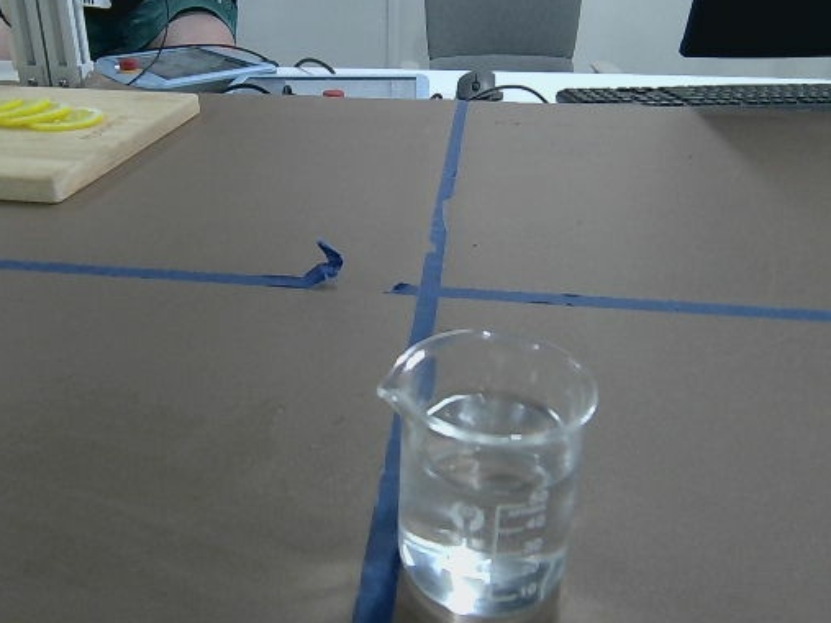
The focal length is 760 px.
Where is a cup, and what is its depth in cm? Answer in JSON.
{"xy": [471, 450], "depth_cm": 18.3}
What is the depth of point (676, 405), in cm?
28.4
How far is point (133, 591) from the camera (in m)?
0.207
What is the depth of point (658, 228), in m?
0.439
